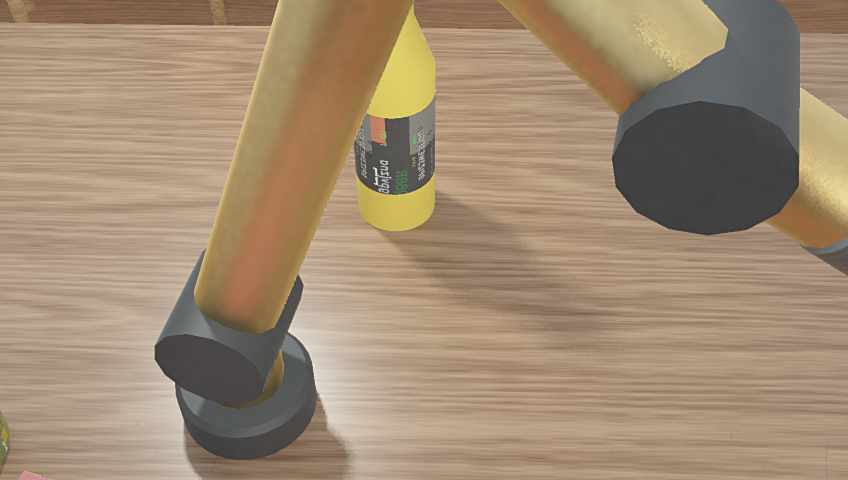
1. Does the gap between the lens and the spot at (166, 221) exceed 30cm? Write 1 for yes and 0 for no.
1
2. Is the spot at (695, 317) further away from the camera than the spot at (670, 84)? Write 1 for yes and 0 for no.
1
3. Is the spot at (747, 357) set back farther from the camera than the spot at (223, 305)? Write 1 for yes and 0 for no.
1
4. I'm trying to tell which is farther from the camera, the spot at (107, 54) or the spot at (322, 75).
The spot at (107, 54)
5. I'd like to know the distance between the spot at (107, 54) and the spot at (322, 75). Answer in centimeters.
57.6cm
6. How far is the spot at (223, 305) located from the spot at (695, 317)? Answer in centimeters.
34.8cm
